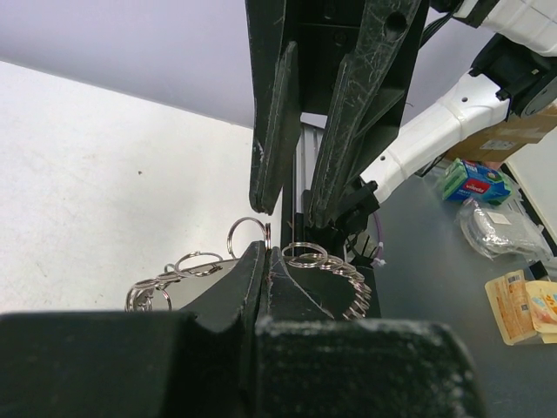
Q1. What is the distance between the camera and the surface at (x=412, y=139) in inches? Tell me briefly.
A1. 17.0 in or so.

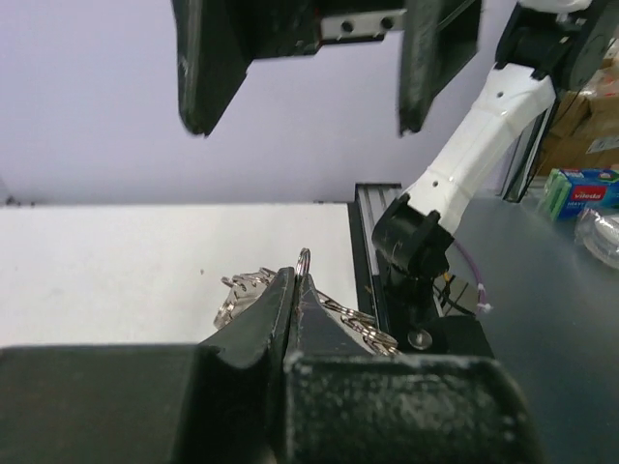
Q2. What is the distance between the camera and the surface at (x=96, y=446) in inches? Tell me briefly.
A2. 1.1 in or so.

